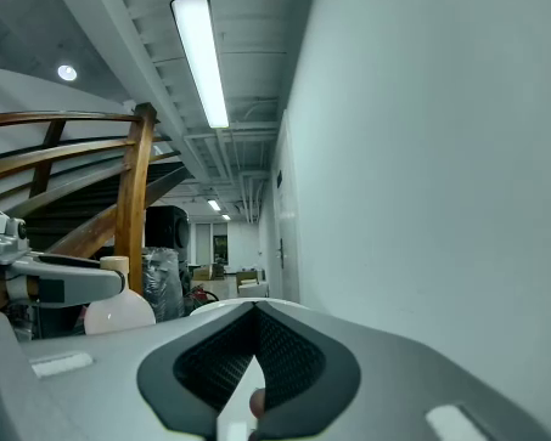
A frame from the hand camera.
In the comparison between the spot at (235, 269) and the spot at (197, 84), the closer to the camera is the spot at (197, 84).
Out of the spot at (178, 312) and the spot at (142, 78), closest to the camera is the spot at (142, 78).
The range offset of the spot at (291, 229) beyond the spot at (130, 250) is 419 millimeters.
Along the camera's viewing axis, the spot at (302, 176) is 1069 millimeters out.
